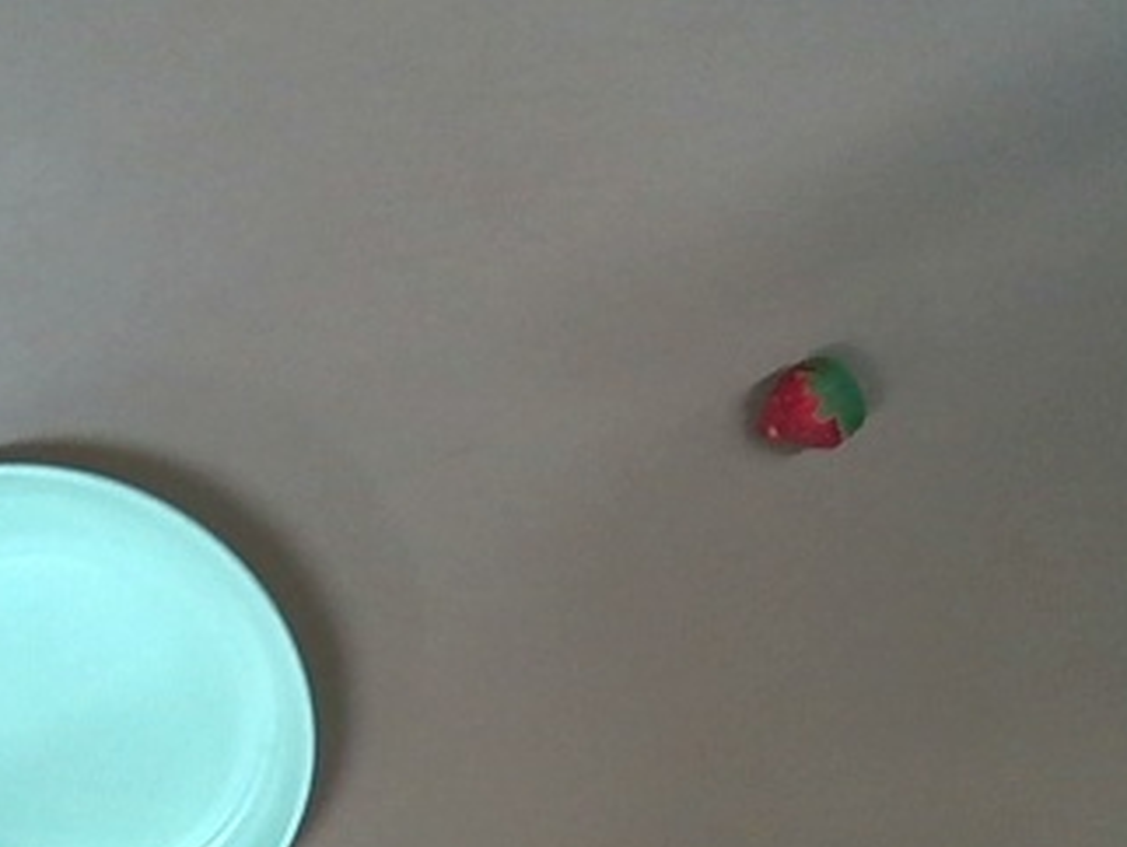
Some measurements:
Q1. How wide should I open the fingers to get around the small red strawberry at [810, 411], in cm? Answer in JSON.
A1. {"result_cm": 3.4}

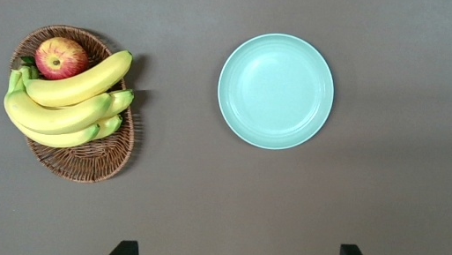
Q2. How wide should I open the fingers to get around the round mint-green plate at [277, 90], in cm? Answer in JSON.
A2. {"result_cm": 19.8}

